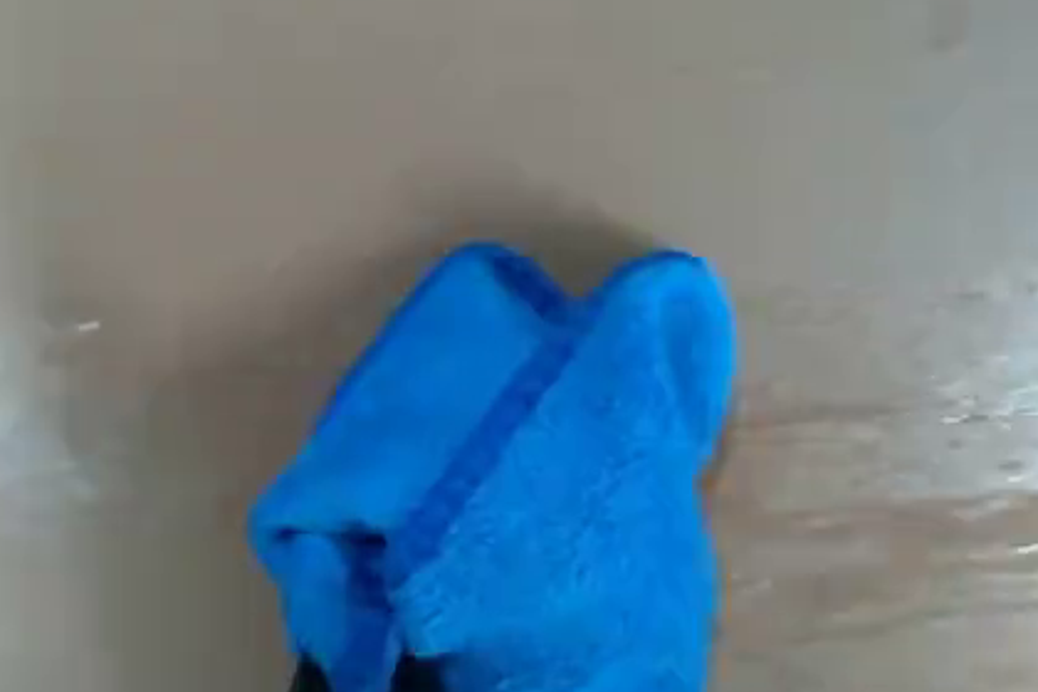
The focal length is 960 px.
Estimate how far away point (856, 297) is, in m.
0.16
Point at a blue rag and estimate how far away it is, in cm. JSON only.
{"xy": [483, 512], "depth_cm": 13.4}
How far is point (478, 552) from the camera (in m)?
0.13
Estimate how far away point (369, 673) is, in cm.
13.1
